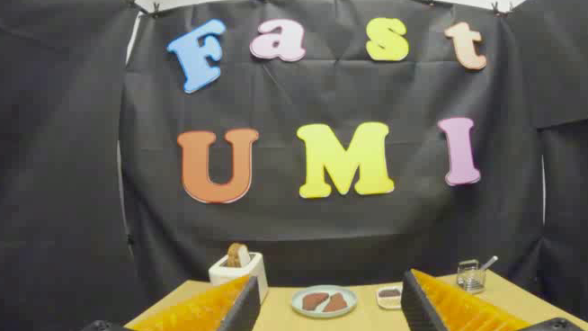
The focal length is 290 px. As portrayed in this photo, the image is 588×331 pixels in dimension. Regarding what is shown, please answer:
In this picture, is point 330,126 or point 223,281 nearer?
point 223,281

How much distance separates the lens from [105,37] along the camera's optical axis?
0.988 meters

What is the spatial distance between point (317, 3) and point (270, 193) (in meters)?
0.995

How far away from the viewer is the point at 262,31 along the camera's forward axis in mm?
1160

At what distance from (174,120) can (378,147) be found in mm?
815

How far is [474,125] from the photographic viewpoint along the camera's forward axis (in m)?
1.028

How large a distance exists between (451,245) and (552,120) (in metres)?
0.776

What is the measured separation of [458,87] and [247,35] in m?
0.943

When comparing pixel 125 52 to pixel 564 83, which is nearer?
pixel 564 83

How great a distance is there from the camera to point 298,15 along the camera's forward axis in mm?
1162

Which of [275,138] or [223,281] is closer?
[223,281]

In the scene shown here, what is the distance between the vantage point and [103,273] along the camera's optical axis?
0.875m

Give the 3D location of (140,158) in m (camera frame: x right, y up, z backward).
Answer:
(-0.629, 0.031, -1.091)

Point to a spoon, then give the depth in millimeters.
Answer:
[490,262], 691 millimeters

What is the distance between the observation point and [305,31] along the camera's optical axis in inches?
45.10

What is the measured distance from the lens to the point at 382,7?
45.04 inches

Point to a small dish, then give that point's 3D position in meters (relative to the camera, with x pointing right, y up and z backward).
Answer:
[389,296], at (0.269, -0.441, -0.749)

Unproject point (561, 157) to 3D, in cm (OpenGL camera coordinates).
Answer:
(110.0, 3.9, -84.9)

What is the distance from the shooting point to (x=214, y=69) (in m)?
1.149
